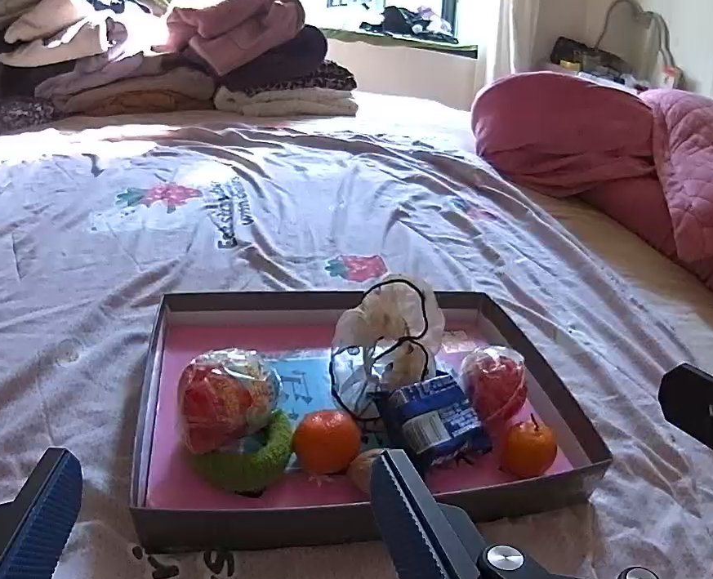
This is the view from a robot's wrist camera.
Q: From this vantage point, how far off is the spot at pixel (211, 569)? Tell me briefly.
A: In this image, the depth of the spot at pixel (211, 569) is roughly 22.1 cm.
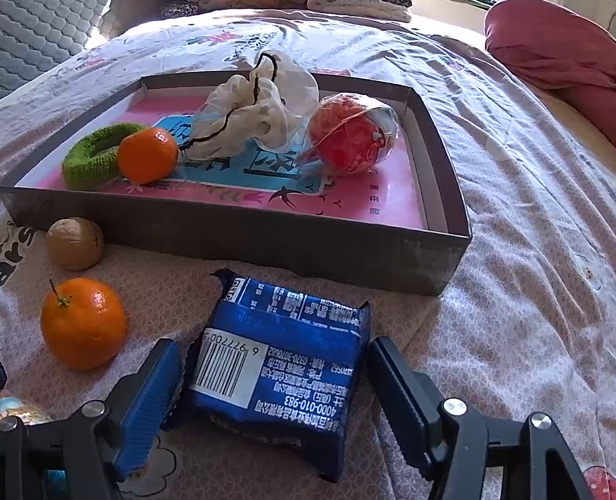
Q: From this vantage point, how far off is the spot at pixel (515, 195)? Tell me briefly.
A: In this image, the depth of the spot at pixel (515, 195) is roughly 20.8 cm.
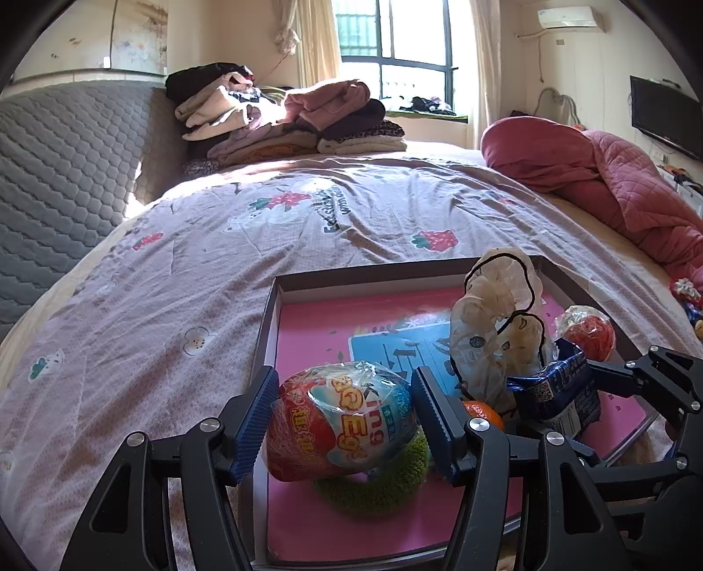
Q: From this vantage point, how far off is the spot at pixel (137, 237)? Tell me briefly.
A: In this image, the depth of the spot at pixel (137, 237) is roughly 40.8 cm.
